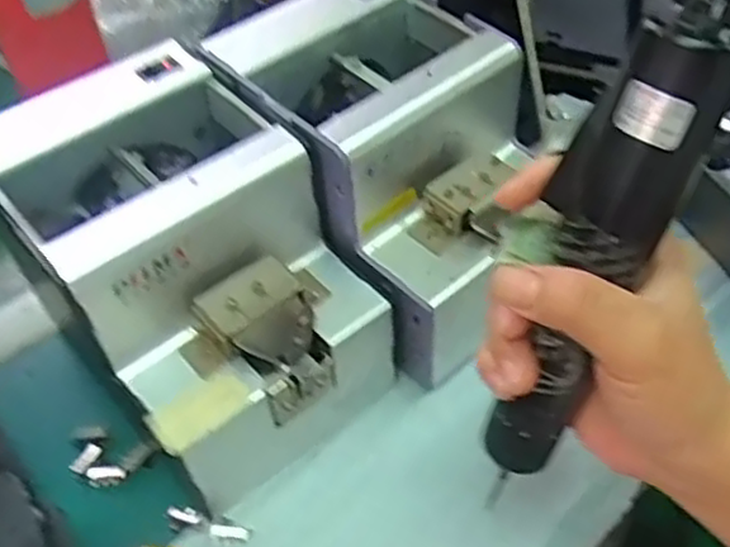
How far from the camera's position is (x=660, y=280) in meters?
0.29

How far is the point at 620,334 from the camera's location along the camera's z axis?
0.27 m

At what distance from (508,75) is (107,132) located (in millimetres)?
210

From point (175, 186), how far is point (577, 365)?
0.19 m

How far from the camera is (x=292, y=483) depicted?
41.3 cm

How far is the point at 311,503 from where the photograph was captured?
0.41 meters

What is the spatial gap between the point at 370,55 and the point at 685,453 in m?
0.29

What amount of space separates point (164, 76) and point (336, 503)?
0.24 meters

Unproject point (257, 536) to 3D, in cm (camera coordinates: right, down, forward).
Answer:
(-5.3, 13.1, 39.2)

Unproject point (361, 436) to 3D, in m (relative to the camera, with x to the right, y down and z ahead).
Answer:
(-0.001, 0.090, 0.433)

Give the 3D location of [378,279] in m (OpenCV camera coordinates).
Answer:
(0.007, 0.003, 0.404)

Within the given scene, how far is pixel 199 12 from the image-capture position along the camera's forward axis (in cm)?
63.9

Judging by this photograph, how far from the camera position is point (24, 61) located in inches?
20.99

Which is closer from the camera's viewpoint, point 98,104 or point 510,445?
point 510,445

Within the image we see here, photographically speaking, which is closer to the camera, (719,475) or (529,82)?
(719,475)

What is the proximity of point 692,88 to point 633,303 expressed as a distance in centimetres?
7.9

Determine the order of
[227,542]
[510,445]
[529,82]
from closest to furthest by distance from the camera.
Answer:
[510,445] → [227,542] → [529,82]

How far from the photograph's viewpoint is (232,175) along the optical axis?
36.2cm

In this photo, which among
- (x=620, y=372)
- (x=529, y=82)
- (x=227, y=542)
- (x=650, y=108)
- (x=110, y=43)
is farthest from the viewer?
(x=110, y=43)

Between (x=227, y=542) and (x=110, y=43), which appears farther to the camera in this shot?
(x=110, y=43)

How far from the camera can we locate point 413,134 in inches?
15.30

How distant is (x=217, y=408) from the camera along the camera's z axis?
357 millimetres
